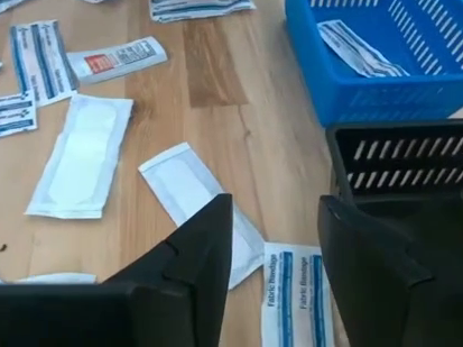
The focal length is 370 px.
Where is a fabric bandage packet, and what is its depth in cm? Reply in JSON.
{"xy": [73, 190], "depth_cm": 20.1}
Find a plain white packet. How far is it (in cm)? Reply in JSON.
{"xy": [182, 182], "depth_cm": 20.9}
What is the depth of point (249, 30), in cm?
29.2
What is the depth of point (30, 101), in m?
0.236
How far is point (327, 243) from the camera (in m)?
0.097
